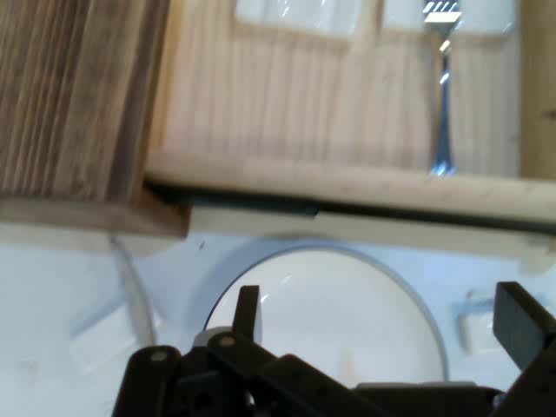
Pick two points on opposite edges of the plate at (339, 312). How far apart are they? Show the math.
Physical size ≈ 16.6 cm
Opposite edges: (242, 275), (444, 358)
Size in pixels = √((444 - 242)² + (358 - 275)²) = 218 px
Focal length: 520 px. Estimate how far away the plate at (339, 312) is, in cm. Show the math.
Depth = focal length · physical size / size in pixels = 520 · 16.6 / 218 = 39.6 cm
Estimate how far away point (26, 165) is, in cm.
32.1
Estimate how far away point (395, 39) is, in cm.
44.5
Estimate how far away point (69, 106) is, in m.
0.331
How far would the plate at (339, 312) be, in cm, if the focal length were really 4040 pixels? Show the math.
Depth = focal length · physical size / size in pixels = 4040 · 16.6 / 218 = 307.6 cm
